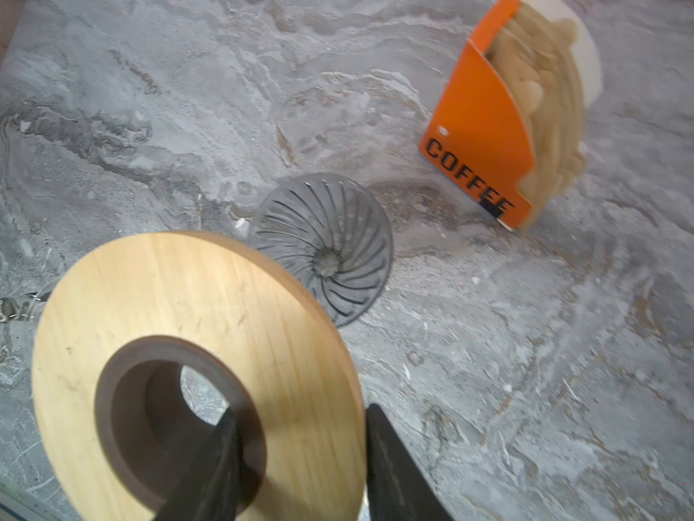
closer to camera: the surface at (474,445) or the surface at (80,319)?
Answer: the surface at (80,319)
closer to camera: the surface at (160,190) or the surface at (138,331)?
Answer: the surface at (138,331)
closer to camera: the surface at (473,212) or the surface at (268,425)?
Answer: the surface at (268,425)
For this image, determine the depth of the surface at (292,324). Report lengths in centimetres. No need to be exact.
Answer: 8 centimetres
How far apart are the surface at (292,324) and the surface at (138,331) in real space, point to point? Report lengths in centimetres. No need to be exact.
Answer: 5 centimetres
